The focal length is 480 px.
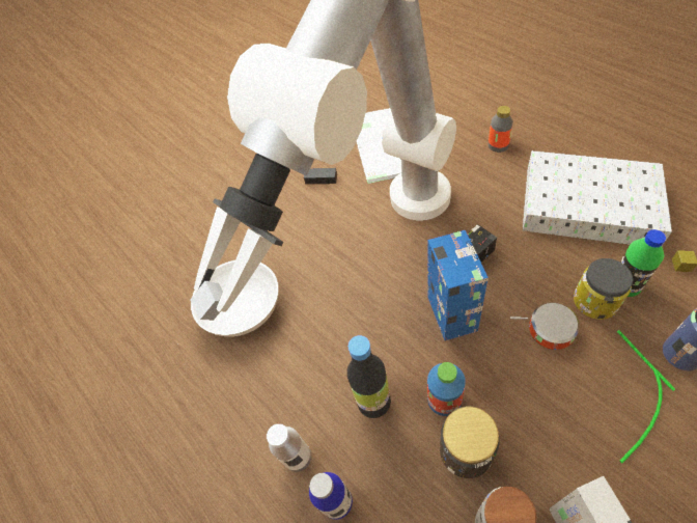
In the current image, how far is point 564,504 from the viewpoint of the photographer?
636 millimetres

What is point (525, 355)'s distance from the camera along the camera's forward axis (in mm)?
856

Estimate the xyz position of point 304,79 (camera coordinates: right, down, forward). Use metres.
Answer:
(-0.044, -0.186, 0.493)

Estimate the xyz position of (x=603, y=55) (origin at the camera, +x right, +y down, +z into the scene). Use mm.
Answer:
(742, -600, 1336)

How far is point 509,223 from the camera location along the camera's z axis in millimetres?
1033

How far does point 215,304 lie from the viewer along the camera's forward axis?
0.572 meters

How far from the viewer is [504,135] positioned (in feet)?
3.675

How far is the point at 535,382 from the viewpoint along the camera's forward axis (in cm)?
82.5

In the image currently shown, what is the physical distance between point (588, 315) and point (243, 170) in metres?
0.876

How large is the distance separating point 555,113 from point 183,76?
1.112m

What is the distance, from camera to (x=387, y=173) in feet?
3.777

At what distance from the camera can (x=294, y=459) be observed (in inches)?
29.17

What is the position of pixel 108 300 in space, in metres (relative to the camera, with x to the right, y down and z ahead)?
(-0.506, 0.083, 1.059)

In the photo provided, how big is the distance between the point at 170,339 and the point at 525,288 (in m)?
0.715

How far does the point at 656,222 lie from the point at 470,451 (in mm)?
614

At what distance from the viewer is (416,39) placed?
70.3cm

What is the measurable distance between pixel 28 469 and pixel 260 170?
0.722 meters

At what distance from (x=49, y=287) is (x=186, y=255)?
29.8cm
